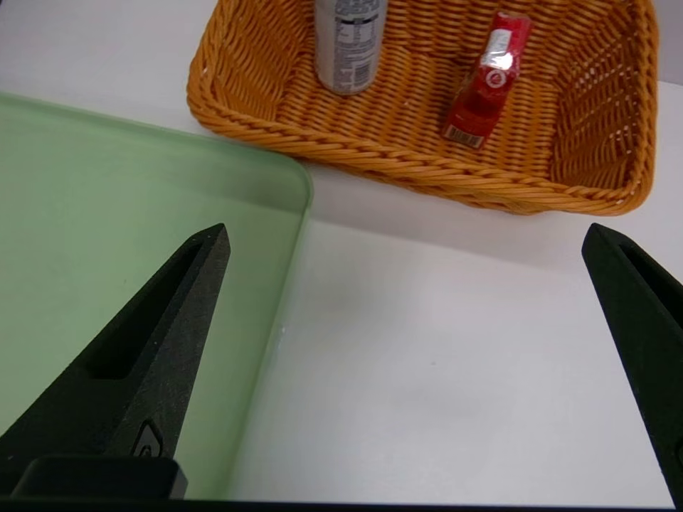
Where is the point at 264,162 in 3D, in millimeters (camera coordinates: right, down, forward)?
(-60, -73, 367)

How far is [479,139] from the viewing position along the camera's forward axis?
1.135ft

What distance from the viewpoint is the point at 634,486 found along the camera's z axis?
0.960 feet

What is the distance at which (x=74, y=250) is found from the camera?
1.128 feet

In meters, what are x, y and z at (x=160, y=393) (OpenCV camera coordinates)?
(-0.030, 0.023, 0.079)

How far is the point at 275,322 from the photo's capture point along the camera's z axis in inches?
12.78

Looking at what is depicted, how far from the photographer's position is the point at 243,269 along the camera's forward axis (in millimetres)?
339

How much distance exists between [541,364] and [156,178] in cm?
31.9

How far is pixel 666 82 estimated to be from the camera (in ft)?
1.321

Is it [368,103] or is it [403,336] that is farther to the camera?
[368,103]

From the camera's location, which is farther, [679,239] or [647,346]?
[679,239]

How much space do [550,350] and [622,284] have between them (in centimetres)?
25.2

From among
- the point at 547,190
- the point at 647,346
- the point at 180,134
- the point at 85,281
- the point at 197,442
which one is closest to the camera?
the point at 647,346

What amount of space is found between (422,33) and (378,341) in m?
0.257

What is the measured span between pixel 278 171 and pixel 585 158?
22.8 cm

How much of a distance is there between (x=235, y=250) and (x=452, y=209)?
0.169m

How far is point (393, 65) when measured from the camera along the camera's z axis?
39.2cm

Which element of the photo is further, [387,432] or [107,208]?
[107,208]

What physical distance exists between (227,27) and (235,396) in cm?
24.5

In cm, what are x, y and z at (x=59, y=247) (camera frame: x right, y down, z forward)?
(-20.5, -0.6, 34.5)

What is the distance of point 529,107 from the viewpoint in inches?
14.82

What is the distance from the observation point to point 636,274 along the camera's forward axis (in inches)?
3.60

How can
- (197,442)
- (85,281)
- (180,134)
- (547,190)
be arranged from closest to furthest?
(547,190), (197,442), (85,281), (180,134)
